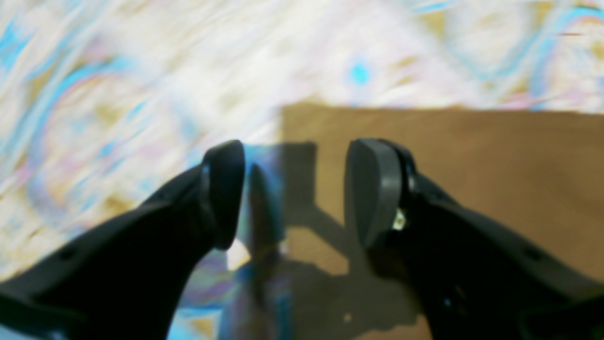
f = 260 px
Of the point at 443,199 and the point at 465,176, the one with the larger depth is the point at 465,176.
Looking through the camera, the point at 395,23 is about 11.9 centimeters away.
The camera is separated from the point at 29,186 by 13.2 centimeters.
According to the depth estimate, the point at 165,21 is 12.3 centimeters from the camera.
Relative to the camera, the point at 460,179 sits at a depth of 12.4 centimeters.
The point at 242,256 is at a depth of 13.2 centimeters.
